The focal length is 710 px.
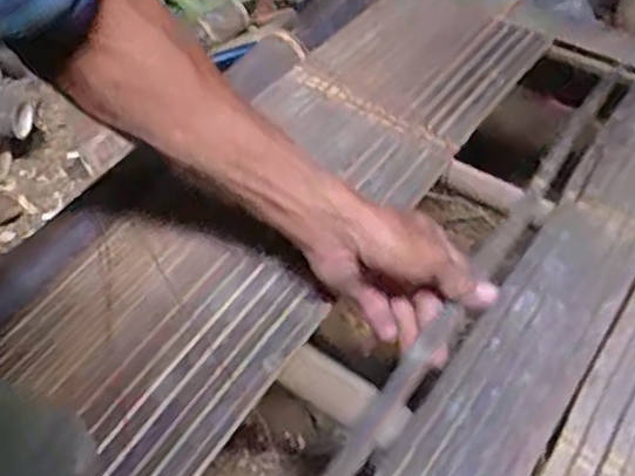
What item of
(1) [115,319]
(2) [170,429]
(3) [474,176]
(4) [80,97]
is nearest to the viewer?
(4) [80,97]

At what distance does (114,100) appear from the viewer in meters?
0.41

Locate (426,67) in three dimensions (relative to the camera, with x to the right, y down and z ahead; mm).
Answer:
(126, -199, 841)

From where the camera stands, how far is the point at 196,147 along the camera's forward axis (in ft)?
1.42

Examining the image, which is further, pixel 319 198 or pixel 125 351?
pixel 125 351

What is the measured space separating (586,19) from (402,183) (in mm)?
756

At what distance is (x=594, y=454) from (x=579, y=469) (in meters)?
0.01

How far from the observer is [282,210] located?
0.45 m

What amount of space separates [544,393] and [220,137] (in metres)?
0.26

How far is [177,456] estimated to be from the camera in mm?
450

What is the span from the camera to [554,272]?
55.0 centimetres

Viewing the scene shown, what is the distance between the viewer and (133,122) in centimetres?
41.7

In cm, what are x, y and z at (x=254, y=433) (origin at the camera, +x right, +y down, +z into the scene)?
(-7.2, 22.1, 80.4)

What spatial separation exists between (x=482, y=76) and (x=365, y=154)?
205 millimetres

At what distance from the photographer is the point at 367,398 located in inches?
19.40

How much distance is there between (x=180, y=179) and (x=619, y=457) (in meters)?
0.36

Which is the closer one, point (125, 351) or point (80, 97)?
point (80, 97)

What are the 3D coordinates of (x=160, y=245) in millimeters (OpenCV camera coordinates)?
(-122, 6, 544)

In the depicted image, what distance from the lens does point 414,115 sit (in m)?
0.63

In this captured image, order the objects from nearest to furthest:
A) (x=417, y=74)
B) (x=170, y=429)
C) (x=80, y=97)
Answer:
(x=80, y=97) < (x=170, y=429) < (x=417, y=74)

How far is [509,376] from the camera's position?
1.582 ft

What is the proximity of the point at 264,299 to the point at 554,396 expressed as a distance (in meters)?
0.20

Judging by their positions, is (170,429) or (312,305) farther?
(312,305)
